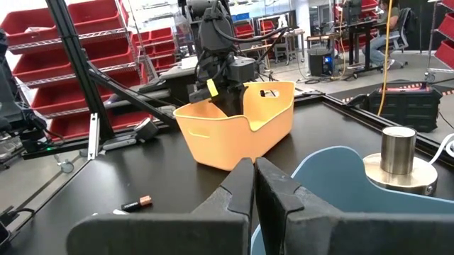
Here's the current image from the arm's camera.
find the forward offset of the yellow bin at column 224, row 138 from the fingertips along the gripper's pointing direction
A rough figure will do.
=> I'd say 30 cm.
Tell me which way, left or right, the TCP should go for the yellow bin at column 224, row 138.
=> For the yellow bin at column 224, row 138, it's left.
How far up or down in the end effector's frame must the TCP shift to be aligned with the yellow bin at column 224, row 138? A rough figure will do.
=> Go 11 cm down.
